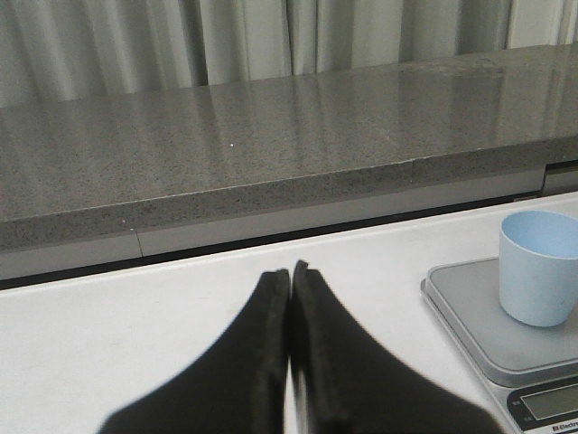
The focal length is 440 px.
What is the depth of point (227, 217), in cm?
58.1
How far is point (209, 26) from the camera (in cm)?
106.7
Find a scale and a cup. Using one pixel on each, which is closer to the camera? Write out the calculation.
Scale: pixel (526, 363), depth ≈ 35.8 cm
Cup: pixel (538, 240), depth ≈ 40.4 cm
Compare the depths: 35.8 < 40.4
Closer to the camera: scale
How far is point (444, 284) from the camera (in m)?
0.452
